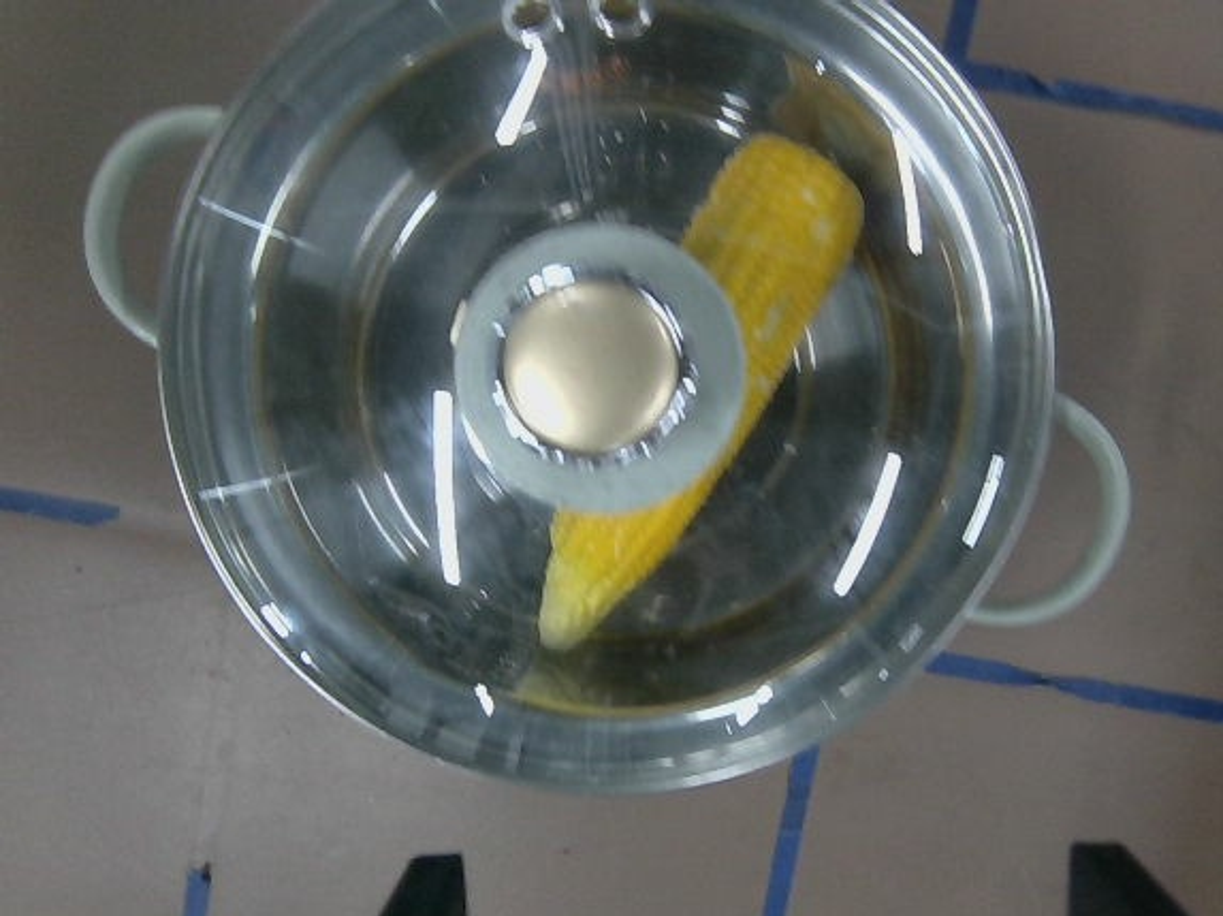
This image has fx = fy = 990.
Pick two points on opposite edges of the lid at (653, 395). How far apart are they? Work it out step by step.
True span ~ 24.1 cm
Opposite edges: (165, 395), (1049, 395)
Span in the image = 1049 - 165 = 884 px
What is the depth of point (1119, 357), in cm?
40.0
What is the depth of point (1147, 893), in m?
0.126
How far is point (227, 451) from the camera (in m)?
0.276
